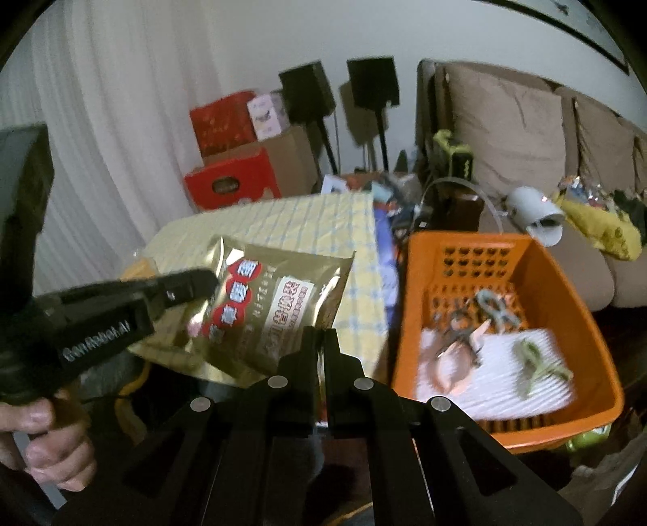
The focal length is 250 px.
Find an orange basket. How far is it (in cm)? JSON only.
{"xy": [450, 265], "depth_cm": 37.3}
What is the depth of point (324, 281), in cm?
13.3
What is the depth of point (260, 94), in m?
0.724
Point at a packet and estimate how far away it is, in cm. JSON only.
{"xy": [273, 293], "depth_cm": 13.9}
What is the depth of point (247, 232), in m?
0.459
